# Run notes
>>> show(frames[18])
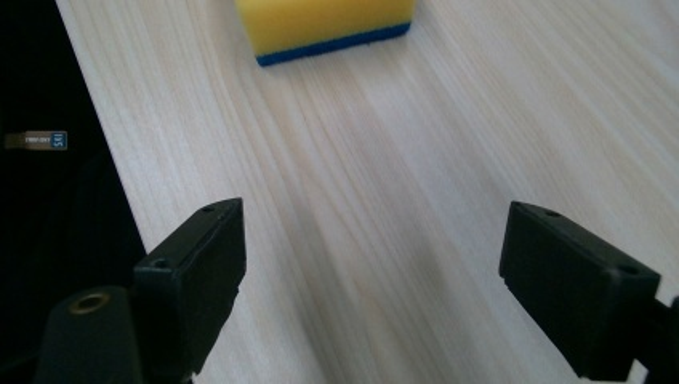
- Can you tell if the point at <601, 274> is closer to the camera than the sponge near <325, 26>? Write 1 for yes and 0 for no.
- 1
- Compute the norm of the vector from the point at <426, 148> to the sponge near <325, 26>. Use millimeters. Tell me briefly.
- Straight line: 63mm.
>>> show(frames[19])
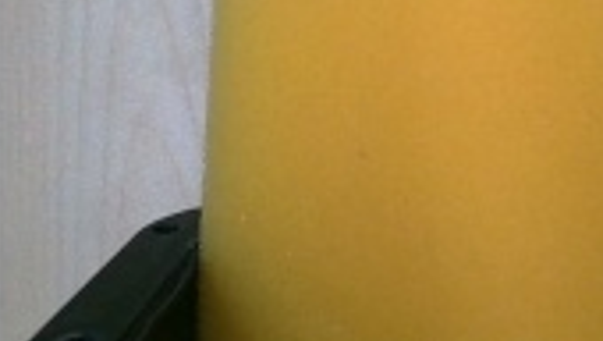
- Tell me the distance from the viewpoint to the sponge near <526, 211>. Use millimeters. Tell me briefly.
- Depth: 70mm.
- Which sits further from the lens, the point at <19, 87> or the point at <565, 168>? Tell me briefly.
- The point at <19, 87> is farther.
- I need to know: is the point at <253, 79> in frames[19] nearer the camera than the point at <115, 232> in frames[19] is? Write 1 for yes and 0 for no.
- 1
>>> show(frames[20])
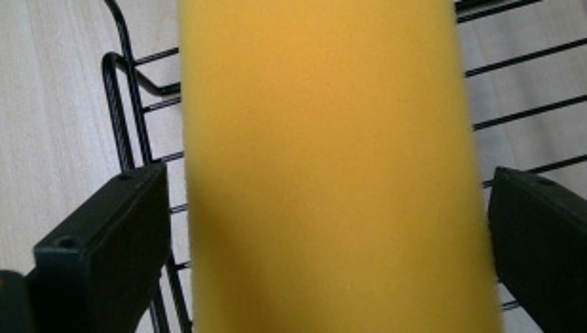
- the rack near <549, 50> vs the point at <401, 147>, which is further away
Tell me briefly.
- The rack near <549, 50> is deeper.
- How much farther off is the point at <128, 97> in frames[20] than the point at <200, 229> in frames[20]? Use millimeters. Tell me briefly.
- Around 78mm, I think.
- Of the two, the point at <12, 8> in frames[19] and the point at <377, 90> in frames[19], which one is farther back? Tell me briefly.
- My answer is the point at <12, 8> in frames[19].
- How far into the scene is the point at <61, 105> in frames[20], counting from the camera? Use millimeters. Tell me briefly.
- Its depth is about 175mm.
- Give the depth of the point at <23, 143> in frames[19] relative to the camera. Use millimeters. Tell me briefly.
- Roughly 180mm.
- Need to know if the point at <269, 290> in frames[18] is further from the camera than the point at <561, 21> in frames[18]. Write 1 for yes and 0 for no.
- 0
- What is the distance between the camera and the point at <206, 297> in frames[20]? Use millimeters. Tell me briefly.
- 98mm.
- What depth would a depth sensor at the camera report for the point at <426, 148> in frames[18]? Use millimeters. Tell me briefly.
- 144mm, roughly.
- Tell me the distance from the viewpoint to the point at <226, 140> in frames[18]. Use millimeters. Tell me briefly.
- Maybe 145mm.
